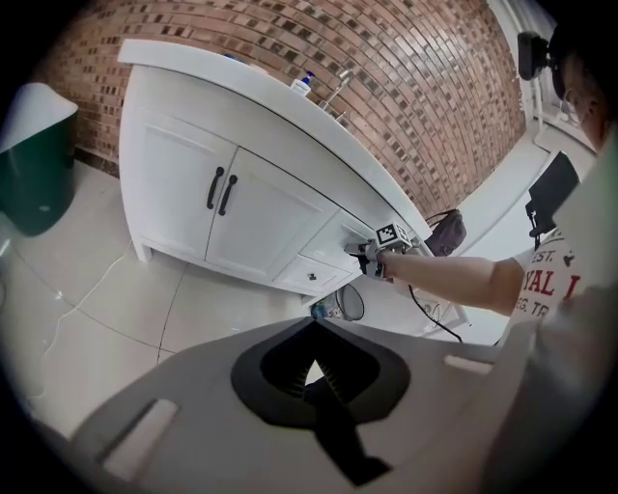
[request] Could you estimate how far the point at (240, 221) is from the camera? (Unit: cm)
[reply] 39.6 centimeters.
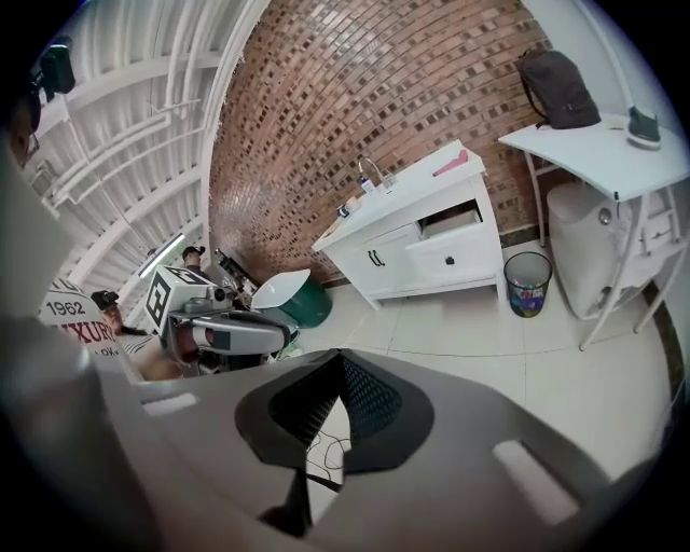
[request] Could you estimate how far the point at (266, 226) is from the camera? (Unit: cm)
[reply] 218.1 centimeters.
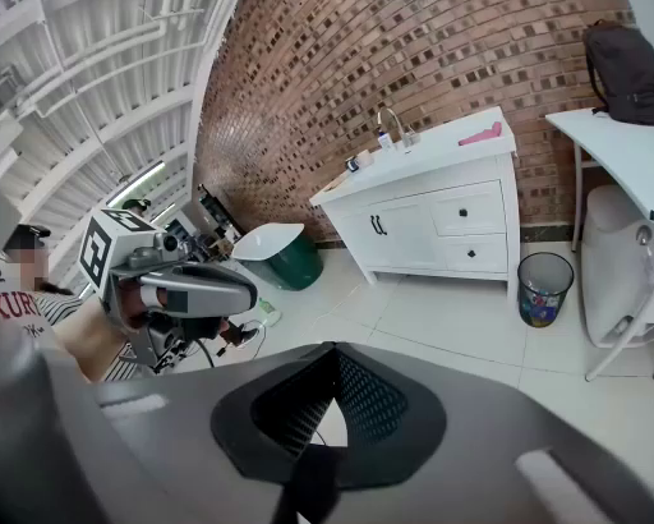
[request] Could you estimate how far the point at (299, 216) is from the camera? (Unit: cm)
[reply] 243.0 centimeters.
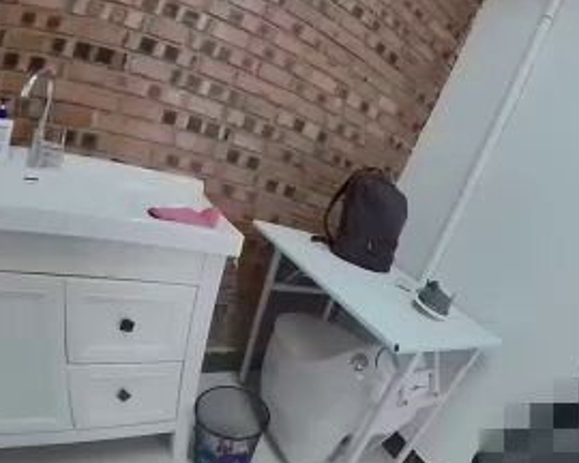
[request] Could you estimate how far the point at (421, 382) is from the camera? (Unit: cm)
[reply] 84.2 centimeters.
